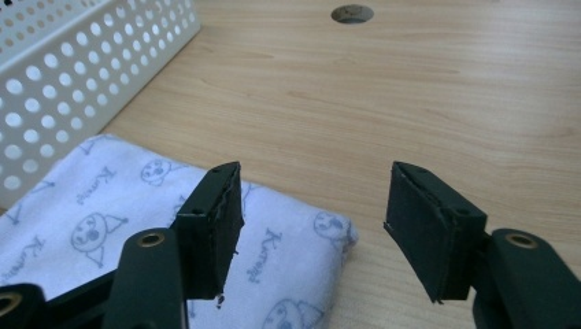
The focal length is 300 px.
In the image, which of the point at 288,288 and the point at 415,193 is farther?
the point at 288,288

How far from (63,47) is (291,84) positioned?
0.572 ft

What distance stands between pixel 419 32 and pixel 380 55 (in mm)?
61

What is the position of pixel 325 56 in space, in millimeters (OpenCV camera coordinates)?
(36, -108, 299)

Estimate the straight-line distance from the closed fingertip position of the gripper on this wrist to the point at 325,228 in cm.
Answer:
4.1

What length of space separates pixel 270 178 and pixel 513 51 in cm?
25.8

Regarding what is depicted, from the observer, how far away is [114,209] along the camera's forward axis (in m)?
0.165

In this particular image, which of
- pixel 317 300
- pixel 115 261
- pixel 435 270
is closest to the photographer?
pixel 435 270

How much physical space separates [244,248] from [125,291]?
0.098m

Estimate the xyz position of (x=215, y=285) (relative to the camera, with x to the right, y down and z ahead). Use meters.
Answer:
(-0.018, 0.030, 0.074)

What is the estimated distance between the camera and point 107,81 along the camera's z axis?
250mm

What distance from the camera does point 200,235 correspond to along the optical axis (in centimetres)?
7.0

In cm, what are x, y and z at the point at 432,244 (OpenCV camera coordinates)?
(3.6, 2.0, 7.5)

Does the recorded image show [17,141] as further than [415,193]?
Yes

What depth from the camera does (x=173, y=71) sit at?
30.7 cm

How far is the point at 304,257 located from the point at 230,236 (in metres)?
0.059

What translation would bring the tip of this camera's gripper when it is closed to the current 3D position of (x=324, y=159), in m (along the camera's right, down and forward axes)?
(0.016, -0.010, 0.103)

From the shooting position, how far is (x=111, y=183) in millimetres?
179

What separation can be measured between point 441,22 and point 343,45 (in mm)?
113

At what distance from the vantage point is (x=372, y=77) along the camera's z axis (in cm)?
27.0

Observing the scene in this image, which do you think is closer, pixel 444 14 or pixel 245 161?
pixel 245 161

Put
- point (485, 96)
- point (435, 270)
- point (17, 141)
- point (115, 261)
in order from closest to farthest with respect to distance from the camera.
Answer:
point (435, 270), point (115, 261), point (17, 141), point (485, 96)

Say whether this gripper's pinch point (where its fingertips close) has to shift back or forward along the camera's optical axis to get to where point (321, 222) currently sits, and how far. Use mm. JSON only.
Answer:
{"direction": "forward", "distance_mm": 35}

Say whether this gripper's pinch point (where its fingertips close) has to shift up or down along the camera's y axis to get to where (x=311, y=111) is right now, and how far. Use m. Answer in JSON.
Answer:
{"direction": "up", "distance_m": 0.050}

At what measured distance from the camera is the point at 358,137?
8.89 inches

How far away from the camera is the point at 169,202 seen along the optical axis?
6.53 inches

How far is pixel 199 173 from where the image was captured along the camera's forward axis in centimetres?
18.5
